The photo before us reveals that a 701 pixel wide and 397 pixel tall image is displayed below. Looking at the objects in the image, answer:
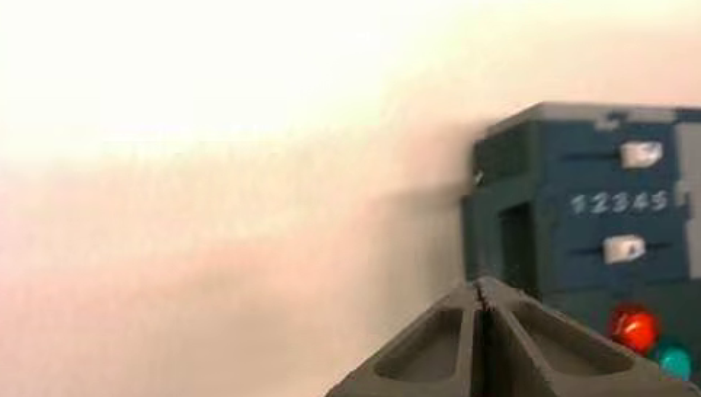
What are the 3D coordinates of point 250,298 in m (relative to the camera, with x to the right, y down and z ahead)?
(-0.059, 0.061, 0.396)

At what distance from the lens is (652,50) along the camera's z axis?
0.489 m

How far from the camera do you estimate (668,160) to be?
37.7 cm

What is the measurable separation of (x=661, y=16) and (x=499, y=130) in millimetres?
216

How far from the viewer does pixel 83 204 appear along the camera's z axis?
381 mm

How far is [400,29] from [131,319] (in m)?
0.252

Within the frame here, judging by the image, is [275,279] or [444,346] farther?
[275,279]

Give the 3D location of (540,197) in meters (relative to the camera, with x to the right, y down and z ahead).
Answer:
(0.109, -0.001, 0.352)

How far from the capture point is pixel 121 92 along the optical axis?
392mm

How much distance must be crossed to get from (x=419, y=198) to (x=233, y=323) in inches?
5.65

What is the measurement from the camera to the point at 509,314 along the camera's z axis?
111 mm

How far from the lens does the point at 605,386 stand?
0.263 ft

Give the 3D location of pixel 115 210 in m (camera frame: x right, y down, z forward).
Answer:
(-0.134, 0.007, 0.385)

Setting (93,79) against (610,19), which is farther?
(610,19)

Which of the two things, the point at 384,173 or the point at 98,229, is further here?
the point at 384,173

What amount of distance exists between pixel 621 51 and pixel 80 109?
38.9 centimetres

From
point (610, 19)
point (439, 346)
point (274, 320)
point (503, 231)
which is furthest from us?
point (610, 19)

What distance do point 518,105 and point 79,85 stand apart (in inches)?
11.29

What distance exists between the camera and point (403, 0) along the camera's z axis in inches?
17.39

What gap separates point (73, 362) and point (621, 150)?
1.111 feet

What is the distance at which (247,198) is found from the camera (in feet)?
1.322

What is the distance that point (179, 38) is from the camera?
0.404 meters

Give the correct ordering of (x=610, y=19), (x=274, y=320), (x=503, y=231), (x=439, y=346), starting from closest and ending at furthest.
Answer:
(x=439, y=346) < (x=503, y=231) < (x=274, y=320) < (x=610, y=19)
